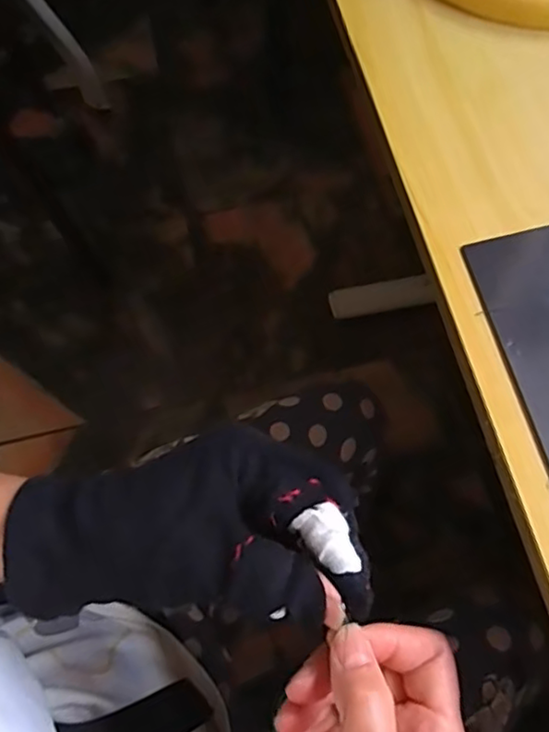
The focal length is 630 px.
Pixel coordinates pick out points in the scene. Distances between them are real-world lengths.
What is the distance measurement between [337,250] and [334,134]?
29.9cm

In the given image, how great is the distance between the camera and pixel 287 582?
25.4 cm

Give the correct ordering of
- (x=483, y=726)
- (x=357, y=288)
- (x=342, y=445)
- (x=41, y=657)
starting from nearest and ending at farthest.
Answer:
(x=41, y=657) → (x=483, y=726) → (x=342, y=445) → (x=357, y=288)

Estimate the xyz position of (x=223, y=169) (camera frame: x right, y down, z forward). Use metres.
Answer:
(-0.102, -0.411, 1.325)

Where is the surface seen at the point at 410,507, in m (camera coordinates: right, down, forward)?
(0.236, 0.244, 1.067)

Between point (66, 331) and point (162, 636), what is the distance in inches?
32.44

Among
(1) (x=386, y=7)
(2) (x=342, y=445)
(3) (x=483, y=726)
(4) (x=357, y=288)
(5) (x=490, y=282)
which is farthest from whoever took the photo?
(4) (x=357, y=288)

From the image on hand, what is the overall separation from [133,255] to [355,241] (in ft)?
1.44

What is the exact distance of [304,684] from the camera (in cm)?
25.6

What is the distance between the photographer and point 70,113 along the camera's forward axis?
1.42 metres

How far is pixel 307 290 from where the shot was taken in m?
1.19

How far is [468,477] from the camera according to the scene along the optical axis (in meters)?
1.04

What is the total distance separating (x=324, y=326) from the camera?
1165mm

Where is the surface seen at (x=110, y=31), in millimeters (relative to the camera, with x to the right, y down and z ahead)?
(-395, -816, 1575)

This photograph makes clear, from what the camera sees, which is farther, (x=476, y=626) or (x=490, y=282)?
(x=476, y=626)

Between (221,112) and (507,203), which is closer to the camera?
(507,203)

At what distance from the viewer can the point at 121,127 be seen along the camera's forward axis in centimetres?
145.5

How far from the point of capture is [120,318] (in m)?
1.22

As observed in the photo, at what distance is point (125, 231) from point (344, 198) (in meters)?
0.45

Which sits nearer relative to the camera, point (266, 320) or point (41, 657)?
point (41, 657)

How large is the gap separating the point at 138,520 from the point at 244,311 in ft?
3.10

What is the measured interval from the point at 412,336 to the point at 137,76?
0.88 m

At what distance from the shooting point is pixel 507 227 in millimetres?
295
